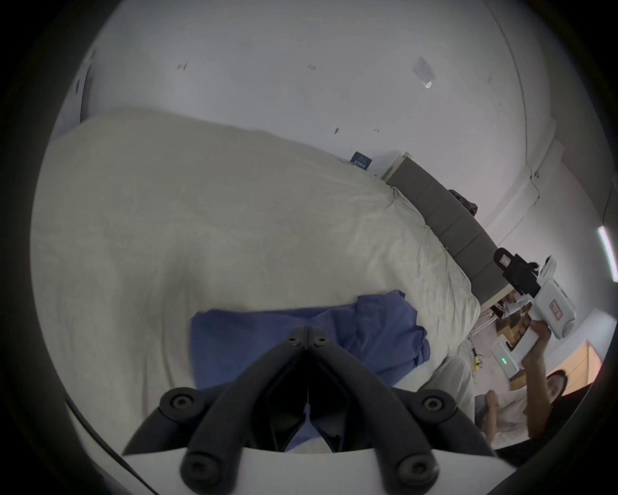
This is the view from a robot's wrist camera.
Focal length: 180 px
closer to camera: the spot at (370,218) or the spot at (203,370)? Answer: the spot at (203,370)
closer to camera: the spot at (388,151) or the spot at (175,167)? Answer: the spot at (175,167)
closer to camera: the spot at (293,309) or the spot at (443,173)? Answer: the spot at (293,309)
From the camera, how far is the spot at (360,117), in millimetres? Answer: about 960 mm
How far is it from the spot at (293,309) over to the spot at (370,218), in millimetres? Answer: about 494 mm
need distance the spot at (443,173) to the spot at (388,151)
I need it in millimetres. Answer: about 942 mm
